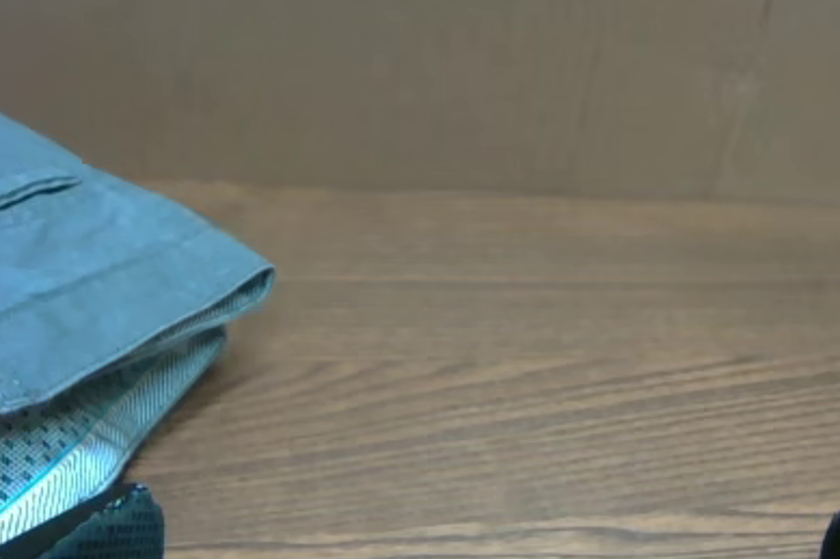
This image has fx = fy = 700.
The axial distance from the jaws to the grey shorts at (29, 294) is 166 millimeters.
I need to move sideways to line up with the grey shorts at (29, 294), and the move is 180 millimeters left.
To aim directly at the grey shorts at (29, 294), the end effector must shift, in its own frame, down.
